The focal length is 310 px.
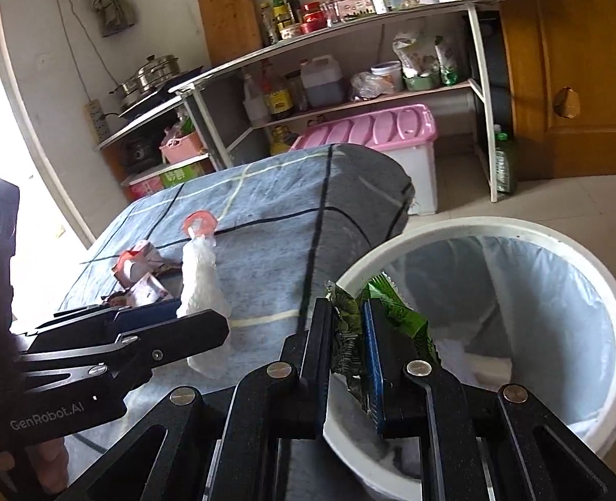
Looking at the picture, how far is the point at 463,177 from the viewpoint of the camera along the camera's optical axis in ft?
3.88

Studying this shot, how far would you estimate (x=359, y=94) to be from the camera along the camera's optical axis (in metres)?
1.15

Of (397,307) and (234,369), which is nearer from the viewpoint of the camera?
(397,307)

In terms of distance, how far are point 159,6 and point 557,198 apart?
2130 mm

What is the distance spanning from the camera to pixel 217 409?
7.5 centimetres

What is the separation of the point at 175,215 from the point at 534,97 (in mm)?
1173

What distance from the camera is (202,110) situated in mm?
1091

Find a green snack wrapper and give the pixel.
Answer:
[392, 311]

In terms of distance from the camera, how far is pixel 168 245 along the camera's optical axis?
45.0 cm

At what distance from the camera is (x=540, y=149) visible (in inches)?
35.77

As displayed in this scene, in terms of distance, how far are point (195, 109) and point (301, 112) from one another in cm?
46.6

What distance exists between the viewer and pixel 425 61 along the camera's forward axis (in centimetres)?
98.3

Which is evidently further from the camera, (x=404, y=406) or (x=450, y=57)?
(x=450, y=57)

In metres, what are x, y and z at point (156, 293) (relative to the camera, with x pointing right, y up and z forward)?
(-0.157, -0.046, 0.296)

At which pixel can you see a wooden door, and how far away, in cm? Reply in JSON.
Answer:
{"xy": [581, 41], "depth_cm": 57.0}

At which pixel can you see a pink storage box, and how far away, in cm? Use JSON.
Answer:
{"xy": [372, 133], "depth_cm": 103.8}

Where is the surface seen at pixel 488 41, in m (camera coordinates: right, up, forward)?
(0.644, 0.769, 0.820)

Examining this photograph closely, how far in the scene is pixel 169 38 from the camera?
130.5 centimetres

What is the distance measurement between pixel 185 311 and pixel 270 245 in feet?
0.66

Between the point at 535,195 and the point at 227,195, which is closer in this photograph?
the point at 227,195
